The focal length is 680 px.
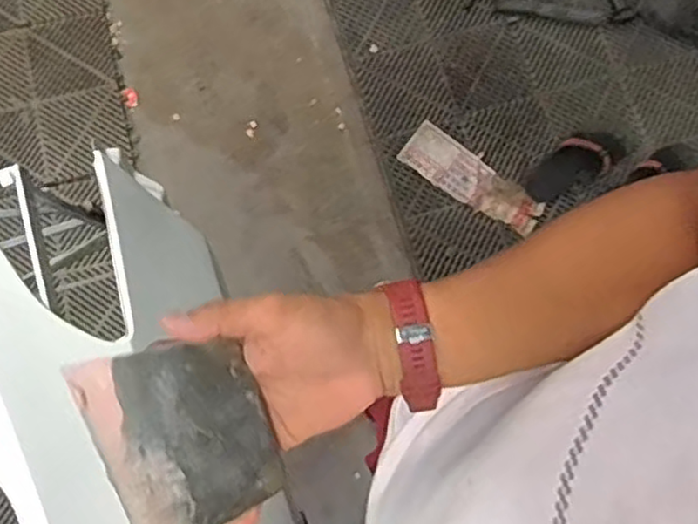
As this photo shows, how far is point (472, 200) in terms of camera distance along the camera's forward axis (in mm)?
1560

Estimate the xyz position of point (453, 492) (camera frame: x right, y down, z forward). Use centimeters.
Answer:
(6.0, 13.6, 44.6)

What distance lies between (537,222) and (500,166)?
0.148 metres

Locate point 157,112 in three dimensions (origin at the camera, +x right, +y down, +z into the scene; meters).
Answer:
(-0.455, -0.354, 1.531)

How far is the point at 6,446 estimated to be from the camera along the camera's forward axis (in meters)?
0.494

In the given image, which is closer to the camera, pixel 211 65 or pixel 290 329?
pixel 290 329

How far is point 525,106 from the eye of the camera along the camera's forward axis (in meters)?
1.581

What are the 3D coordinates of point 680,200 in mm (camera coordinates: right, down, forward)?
(191, -39, 421)

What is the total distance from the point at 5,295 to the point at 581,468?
0.415m

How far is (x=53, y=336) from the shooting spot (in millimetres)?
528

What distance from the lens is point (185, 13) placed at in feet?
5.095

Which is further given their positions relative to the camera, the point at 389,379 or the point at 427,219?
the point at 427,219

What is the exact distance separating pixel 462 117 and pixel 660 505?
1.358 meters

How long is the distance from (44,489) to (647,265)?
0.429 metres

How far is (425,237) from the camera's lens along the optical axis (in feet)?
5.033

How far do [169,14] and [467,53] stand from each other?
0.723 metres

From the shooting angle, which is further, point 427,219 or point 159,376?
point 427,219

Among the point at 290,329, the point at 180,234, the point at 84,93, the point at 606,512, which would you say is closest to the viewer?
the point at 606,512

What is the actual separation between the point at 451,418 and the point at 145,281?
0.925 ft

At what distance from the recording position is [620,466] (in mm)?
316

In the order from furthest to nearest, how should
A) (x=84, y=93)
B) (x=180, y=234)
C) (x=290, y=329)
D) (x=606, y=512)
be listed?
(x=84, y=93), (x=180, y=234), (x=290, y=329), (x=606, y=512)

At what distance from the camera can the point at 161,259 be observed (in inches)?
24.94

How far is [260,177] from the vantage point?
60.05 inches
